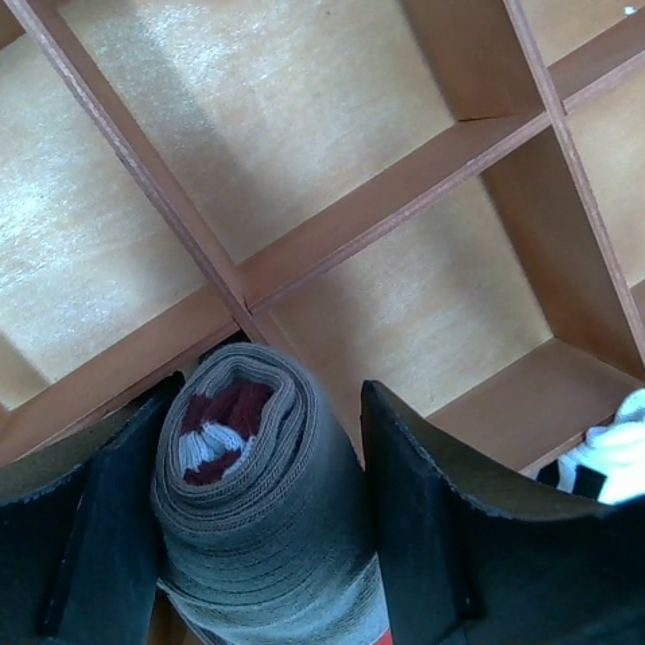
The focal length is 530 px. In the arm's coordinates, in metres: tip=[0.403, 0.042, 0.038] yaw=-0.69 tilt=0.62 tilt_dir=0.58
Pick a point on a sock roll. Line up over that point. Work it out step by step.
Sock roll: pixel (255, 498)
Spot straight below the gripper: (272, 389)
Offset right in the image ≈ -0.011 m
Offset up in the image ≈ 0.000 m
Image right, in the arm's axes = (cos(yaw), sin(yaw)) = (cos(-0.69), sin(-0.69)) = (0.771, -0.637)
Image up, in the arm's axes = (-sin(yaw), cos(yaw)) = (0.637, 0.771)
Move = offset right × image right + offset up × image up = -0.011 × (0.771, -0.637) + 0.000 × (0.637, 0.771) = (-0.008, 0.007) m
Goal = tip + move = (0.403, 0.042) + (-0.008, 0.007) = (0.395, 0.049) m
Length of the move = √((-0.008)² + 0.007²) = 0.011 m
Lined up before the move (within 0.02 m)? 0.011 < 0.02, so yes
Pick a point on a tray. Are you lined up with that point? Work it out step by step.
Tray: pixel (403, 202)
Spot straight below the gripper: (272, 389)
Offset right in the image ≈ 0.035 m
Offset up in the image ≈ 0.052 m
Image right, in the arm's axes = (cos(yaw), sin(yaw)) = (cos(-0.69), sin(-0.69)) = (0.771, -0.637)
Image up, in the arm's axes = (-sin(yaw), cos(yaw)) = (0.637, 0.771)
Move = offset right × image right + offset up × image up = 0.035 × (0.771, -0.637) + 0.052 × (0.637, 0.771) = (0.060, 0.018) m
Goal = tip + move = (0.403, 0.042) + (0.060, 0.018) = (0.463, 0.060) m
Length of the move = √(0.060² + 0.018²) = 0.063 m
Lined up (within 0.02 m)? 0.063 ≥ 0.02, so no
